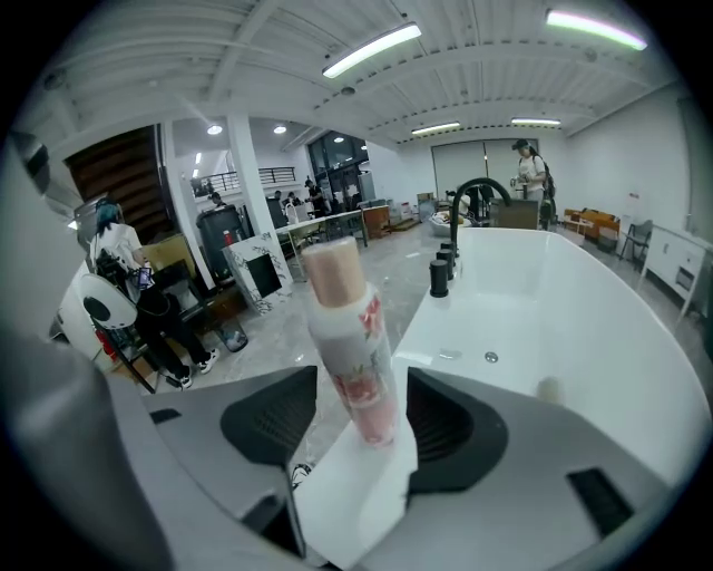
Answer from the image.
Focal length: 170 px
* **the spot at (388, 273) observed depth (metres):** 2.0
* **the spot at (475, 260) z-depth (metres):** 1.0
* **far object the spot at (375, 162) vs the spot at (265, 342):** spot at (375, 162)
